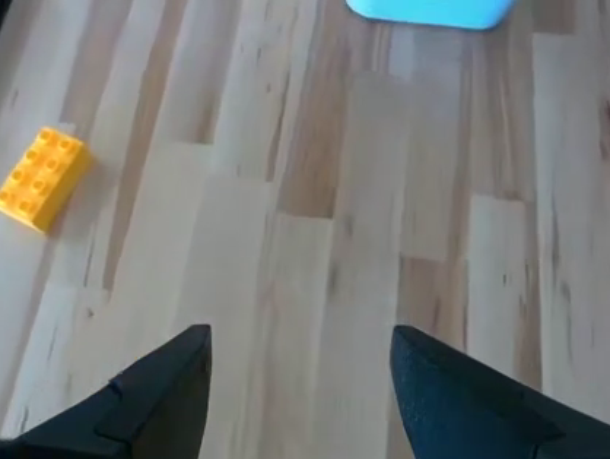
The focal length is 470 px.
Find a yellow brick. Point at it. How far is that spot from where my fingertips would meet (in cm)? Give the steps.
Where the fingertips would meet: at (310, 350), depth ≈ 11.0 cm
Yellow brick: at (31, 198), depth ≈ 29.9 cm
Ahead = object depth − fingertip depth = 29.9 − 11.0 = 18.9 cm
Right of the fingertips ≈ -15.9 cm
Down from the fingertips ≈ -6.3 cm
Distance = √(ahead² + right² + down²) = √(18.9² + (-15.9)² + (-6.3)²) = 25.5 cm
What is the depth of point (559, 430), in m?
0.063
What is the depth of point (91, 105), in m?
0.341
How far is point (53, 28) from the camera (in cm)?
36.4
